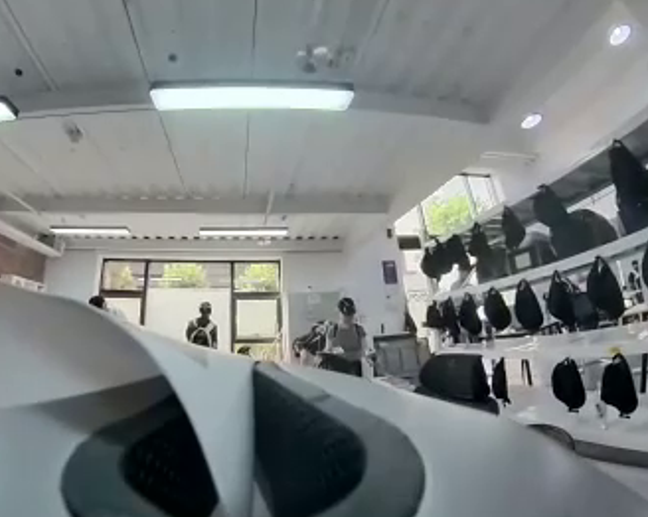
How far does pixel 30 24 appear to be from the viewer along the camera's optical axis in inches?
33.22

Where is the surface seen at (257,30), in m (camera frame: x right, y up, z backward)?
(-0.325, 1.300, -1.379)

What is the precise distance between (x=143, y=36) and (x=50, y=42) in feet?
2.047

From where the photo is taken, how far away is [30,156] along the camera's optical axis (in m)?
1.941

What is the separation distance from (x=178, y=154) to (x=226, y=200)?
3.464 ft

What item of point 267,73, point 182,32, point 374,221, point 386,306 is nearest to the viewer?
point 182,32

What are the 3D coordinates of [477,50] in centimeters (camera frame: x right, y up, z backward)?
(111.2, 135.0, -170.2)

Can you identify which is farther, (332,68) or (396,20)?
(332,68)

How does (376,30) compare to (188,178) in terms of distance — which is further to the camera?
(188,178)

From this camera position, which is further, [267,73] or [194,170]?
[194,170]

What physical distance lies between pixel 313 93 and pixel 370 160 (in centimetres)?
159.5

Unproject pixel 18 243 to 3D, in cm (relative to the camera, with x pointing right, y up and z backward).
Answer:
(-491.6, 7.4, -330.9)

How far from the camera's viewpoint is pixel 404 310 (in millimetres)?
5201

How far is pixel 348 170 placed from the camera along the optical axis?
3157 millimetres

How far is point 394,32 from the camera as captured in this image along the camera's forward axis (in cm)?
153.0

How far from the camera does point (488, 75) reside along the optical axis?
6.394ft

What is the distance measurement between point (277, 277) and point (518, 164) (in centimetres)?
675.8

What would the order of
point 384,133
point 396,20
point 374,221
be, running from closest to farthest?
point 396,20, point 384,133, point 374,221

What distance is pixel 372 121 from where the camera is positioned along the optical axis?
2.372 meters

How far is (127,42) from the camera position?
3.990 ft

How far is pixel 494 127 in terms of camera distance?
7.633ft

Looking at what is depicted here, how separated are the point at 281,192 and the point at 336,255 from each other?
1848 mm

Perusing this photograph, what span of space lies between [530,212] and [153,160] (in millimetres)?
3025
